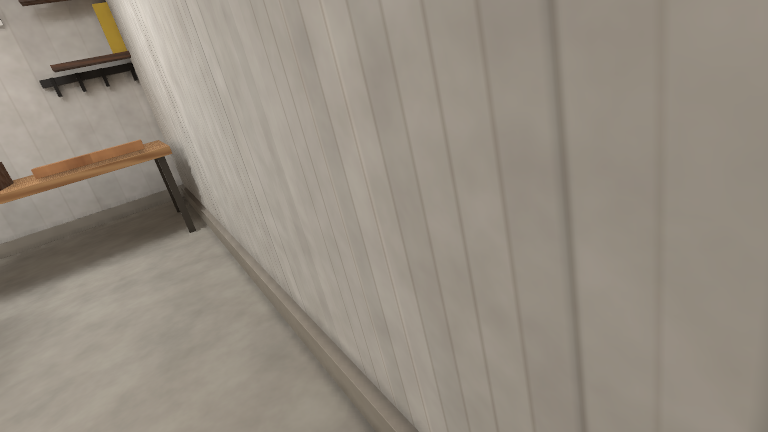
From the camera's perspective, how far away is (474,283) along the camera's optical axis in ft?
1.75

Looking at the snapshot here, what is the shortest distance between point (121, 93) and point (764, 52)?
4.97 metres

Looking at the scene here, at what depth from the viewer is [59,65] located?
11.974 feet

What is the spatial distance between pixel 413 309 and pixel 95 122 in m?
4.56

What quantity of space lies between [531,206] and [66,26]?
16.149ft

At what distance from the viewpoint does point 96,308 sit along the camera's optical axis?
233.6 centimetres

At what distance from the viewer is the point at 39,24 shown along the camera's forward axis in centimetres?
373.8

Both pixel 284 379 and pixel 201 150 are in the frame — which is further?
pixel 201 150

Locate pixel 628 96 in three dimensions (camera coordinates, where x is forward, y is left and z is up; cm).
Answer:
(28.8, -16.9, 8.3)

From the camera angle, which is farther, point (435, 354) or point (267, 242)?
point (267, 242)

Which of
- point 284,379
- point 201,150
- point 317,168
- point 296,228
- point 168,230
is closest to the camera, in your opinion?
point 317,168

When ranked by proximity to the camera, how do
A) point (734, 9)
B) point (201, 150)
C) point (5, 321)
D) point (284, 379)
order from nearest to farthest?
point (734, 9), point (284, 379), point (201, 150), point (5, 321)

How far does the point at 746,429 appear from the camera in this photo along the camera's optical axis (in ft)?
1.01

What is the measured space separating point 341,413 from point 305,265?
44.7cm

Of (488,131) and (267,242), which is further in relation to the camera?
(267,242)

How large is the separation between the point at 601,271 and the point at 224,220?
253.4 centimetres

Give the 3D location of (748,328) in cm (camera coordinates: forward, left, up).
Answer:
(28.0, -24.5, -7.6)

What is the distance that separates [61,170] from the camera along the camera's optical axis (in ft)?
9.59

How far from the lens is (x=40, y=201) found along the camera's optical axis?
13.067ft

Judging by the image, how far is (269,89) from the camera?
36.35 inches

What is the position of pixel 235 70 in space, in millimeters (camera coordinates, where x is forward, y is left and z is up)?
(1096, 391, 383)

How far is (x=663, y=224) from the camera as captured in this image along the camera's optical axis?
30.2 cm

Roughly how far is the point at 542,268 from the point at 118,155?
3.44 meters
